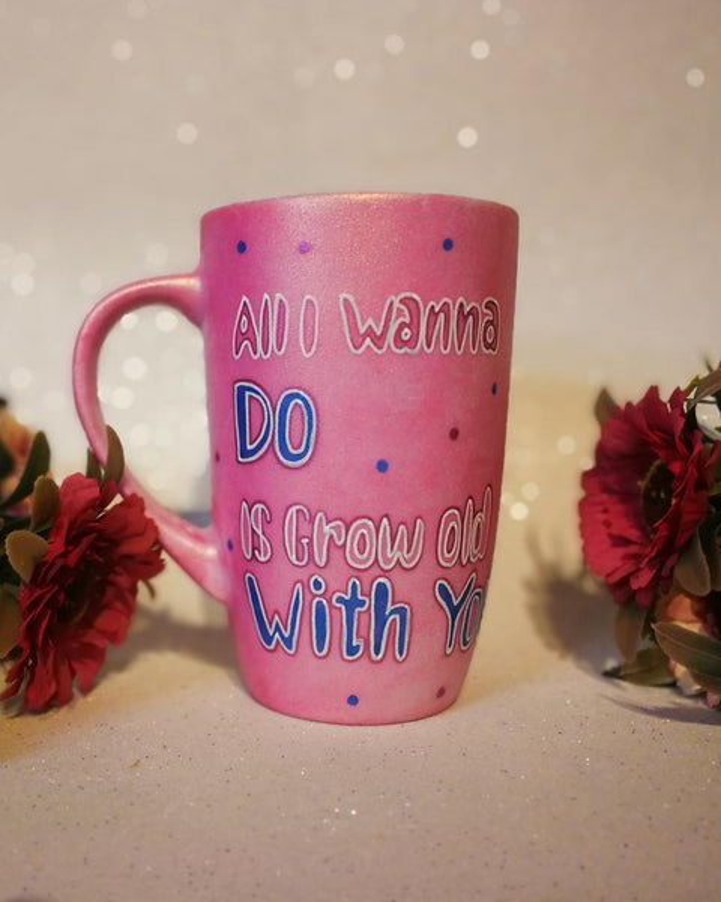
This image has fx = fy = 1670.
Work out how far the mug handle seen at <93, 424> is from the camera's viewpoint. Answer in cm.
It's about 47.5 centimeters away.

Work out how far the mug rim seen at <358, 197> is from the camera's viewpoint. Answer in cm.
It's about 43.4 centimeters away.

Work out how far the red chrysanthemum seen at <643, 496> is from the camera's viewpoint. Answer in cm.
It's about 49.1 centimeters away.

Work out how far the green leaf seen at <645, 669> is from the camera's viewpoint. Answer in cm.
It's about 49.2 centimeters away.

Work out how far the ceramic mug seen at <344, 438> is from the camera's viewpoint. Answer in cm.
It's about 44.0 centimeters away.

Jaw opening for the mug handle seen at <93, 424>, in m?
About 0.044 meters across.

